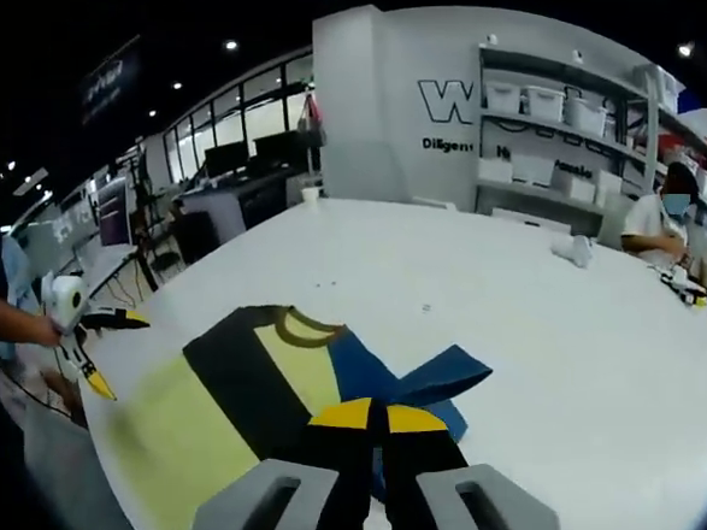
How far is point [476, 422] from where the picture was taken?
about 24 centimetres
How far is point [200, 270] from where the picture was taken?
about 66 centimetres
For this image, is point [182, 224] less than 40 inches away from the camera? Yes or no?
no
